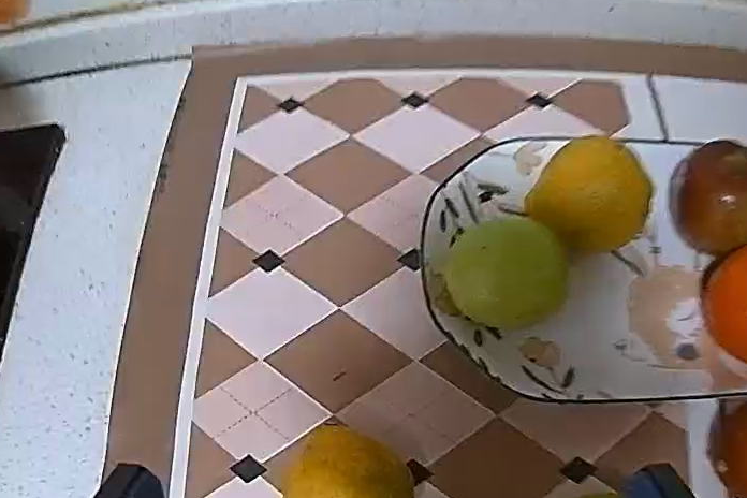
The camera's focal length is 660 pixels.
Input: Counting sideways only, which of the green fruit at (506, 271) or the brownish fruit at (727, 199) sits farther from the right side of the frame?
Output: the green fruit
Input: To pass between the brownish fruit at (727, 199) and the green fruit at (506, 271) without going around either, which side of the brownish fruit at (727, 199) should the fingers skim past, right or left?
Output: left
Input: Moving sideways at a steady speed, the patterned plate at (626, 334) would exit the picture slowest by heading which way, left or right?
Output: left
